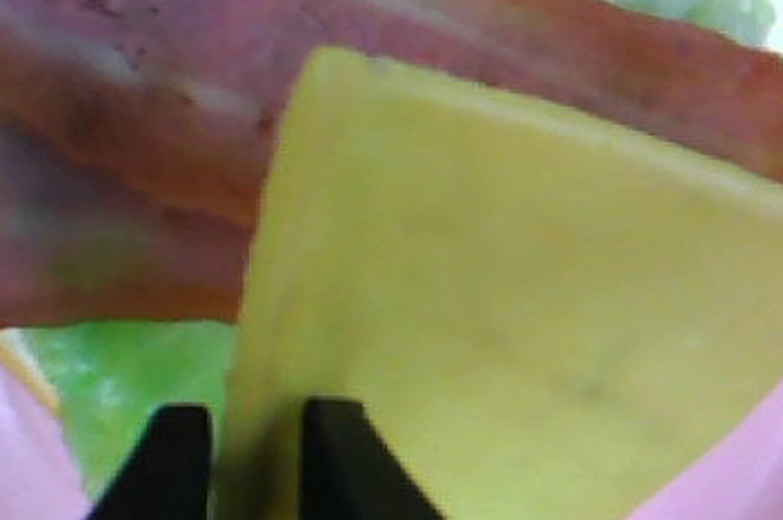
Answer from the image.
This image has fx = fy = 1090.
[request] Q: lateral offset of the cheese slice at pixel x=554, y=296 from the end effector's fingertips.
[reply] Right 3.7 cm.
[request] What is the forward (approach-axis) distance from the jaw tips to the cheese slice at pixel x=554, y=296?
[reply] Approx. 1.9 cm.
